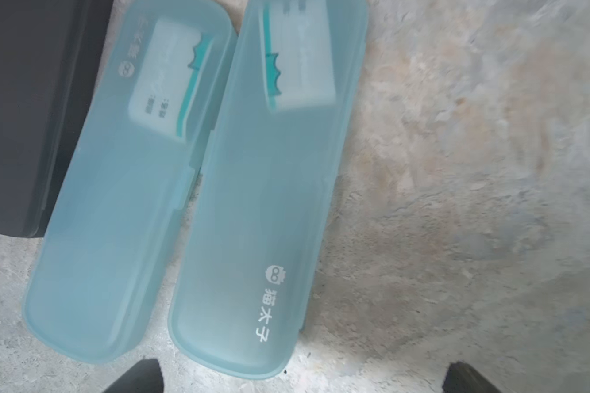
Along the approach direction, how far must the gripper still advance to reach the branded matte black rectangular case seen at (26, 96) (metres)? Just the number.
0.14
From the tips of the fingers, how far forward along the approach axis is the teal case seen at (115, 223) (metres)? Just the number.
0.10
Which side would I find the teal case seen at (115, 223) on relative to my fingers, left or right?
left
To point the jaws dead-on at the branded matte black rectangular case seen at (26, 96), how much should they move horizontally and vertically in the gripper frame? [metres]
0.19 to the left, 0.06 up
